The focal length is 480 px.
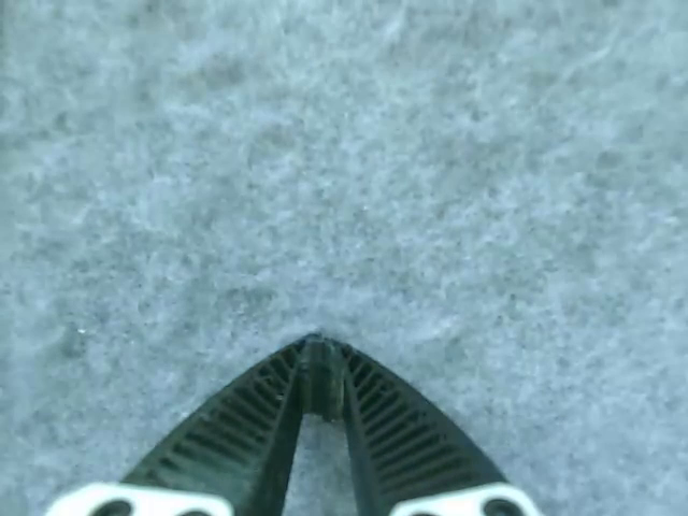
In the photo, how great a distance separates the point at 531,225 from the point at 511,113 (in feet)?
0.083

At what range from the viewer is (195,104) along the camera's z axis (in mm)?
112

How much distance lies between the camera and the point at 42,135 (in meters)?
0.116

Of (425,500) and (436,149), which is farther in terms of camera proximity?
(436,149)

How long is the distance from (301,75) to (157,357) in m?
0.076

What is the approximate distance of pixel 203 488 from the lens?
0.078m

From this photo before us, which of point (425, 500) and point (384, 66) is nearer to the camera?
point (425, 500)

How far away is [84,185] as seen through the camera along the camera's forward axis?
4.58 inches

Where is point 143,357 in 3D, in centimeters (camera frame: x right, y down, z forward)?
(-5.3, 2.5, 12.1)

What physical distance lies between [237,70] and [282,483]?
0.089m

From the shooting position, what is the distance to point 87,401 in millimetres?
123

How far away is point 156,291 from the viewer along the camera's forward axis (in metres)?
0.119

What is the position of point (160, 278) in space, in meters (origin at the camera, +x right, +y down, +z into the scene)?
(-0.048, 0.005, 0.118)

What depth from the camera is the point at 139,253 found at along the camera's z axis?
4.63 inches

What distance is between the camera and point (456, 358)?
0.382 feet

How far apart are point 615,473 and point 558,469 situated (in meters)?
0.013

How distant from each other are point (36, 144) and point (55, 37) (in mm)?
25

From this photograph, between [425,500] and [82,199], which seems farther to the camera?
[82,199]

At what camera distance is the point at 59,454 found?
12.6 cm

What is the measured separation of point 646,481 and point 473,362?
0.166 feet

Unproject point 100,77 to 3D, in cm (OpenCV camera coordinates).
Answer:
(-6.0, -4.2, 11.3)
